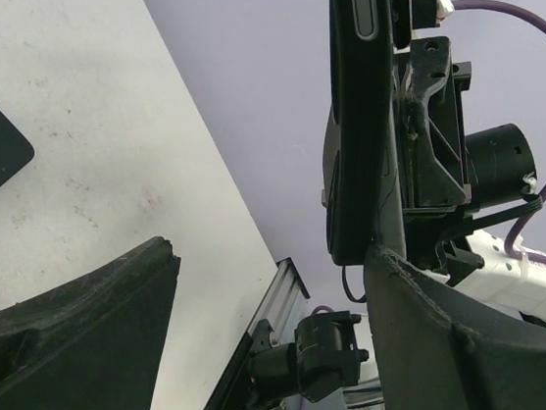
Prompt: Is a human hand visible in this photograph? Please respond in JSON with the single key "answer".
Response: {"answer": "no"}

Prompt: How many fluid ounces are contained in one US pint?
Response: One US pint contains 16 US fluid ounces.

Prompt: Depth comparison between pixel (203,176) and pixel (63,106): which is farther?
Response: Pixel (203,176)

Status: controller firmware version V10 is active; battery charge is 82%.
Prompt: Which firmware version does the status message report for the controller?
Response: The controller is reported to be running firmware version V10.

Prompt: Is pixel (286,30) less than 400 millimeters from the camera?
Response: No

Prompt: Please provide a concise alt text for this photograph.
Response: A view between two dark gripper fingers shows a scuffed white surface beside black and white robotic equipment.

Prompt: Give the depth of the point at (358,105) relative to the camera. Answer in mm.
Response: Approx. 107 millimeters

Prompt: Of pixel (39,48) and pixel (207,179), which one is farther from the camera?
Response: Pixel (207,179)

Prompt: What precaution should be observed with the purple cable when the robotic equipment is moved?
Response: The purple cable should be kept slack and clear of the moving joints so that it is neither pulled nor pinched.

